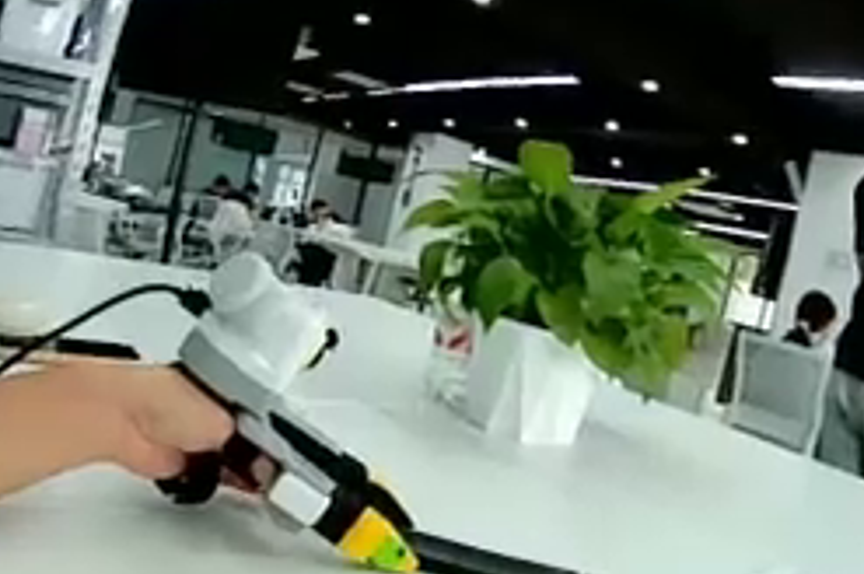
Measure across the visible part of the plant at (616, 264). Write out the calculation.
Actual span ≈ 33.1 cm
Edges: (450, 196), (718, 307)
Span in the image = √((718 − 450)² + (307 − 196)²) = 290 px
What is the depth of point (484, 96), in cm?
531.8
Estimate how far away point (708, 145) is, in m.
5.25
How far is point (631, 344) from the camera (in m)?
0.78
